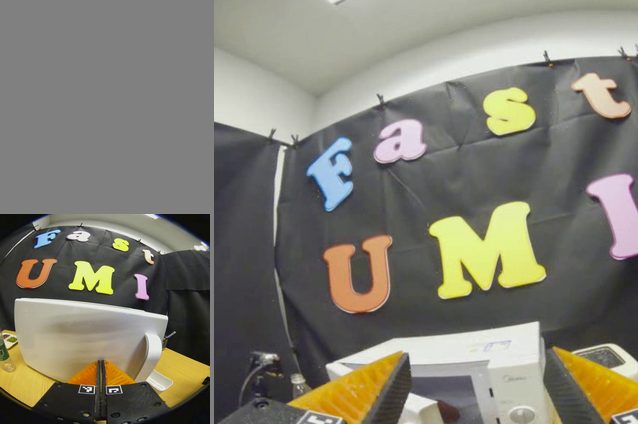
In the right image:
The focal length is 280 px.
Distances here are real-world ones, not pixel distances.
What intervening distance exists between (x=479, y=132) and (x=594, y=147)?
460 millimetres

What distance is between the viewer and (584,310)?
681 mm

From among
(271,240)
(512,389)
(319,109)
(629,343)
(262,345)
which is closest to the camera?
(512,389)

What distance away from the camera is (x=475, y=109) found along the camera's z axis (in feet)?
3.702

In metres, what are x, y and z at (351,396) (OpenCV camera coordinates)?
(-0.035, 0.084, 0.087)

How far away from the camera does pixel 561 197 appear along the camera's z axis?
0.839 metres

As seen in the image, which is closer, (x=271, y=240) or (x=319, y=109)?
(x=271, y=240)

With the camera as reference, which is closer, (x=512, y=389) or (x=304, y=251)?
(x=512, y=389)

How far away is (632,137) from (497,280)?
0.790 metres

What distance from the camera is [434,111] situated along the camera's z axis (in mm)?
1192

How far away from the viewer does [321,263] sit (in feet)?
3.674

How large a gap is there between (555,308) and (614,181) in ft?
1.733

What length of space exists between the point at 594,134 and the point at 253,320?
1580 mm

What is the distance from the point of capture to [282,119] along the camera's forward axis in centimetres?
192.4

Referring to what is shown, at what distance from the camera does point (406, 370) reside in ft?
0.418

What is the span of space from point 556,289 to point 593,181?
440mm

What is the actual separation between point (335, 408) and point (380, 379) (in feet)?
0.108

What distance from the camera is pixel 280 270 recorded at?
3.964ft

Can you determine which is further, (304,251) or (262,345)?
(304,251)

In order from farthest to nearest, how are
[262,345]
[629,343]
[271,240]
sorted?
[271,240] > [262,345] > [629,343]

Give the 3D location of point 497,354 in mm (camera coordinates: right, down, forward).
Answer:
(115, 272, 396)

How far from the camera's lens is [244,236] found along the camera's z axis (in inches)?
40.30

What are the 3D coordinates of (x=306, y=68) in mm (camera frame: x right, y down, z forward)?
(-1151, -1532, 2056)
